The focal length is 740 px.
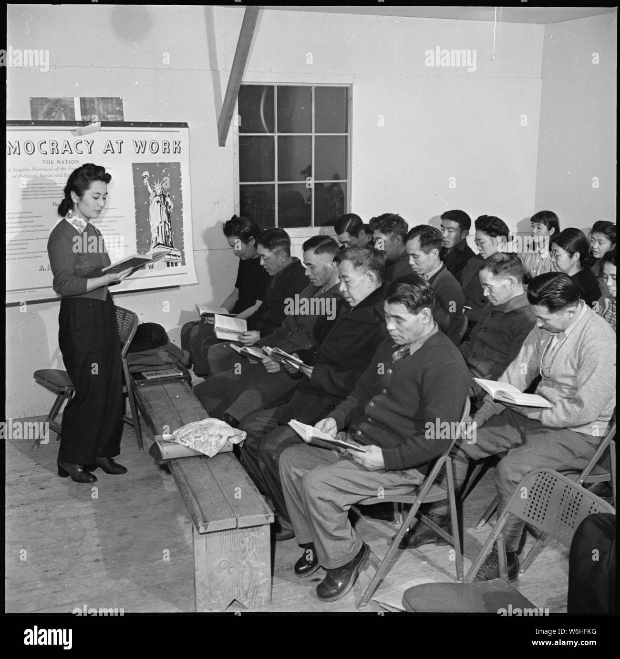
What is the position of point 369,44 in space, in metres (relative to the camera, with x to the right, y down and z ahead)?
(0.55, -2.61, 6.77)

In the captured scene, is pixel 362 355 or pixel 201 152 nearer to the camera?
pixel 362 355

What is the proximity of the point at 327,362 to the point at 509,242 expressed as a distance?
10.1 feet

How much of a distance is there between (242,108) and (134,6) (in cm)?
121

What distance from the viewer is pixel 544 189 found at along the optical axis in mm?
7680

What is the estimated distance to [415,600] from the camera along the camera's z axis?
102 inches

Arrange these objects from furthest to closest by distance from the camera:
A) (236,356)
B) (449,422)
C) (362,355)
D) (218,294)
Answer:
(218,294) → (236,356) → (362,355) → (449,422)

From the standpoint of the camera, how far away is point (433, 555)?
3889 mm

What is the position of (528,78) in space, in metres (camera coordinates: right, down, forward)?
(2.21, -2.54, 7.46)

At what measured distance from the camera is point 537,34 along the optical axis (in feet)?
24.2

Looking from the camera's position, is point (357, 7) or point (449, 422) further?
point (357, 7)

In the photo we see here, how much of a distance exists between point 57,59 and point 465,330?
3.77 meters

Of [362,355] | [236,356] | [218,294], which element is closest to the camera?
[362,355]

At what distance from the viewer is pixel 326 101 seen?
6.82 metres

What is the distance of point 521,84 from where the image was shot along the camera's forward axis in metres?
7.45

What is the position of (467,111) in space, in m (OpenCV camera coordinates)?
(1.56, -2.16, 7.30)

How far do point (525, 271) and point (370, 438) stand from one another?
315 cm

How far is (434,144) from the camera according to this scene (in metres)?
7.25

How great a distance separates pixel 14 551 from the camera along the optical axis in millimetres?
4004

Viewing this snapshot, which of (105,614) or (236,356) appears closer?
(105,614)

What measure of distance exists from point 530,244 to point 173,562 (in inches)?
202

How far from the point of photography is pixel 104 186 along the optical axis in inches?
183

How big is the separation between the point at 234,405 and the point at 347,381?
38.5 inches
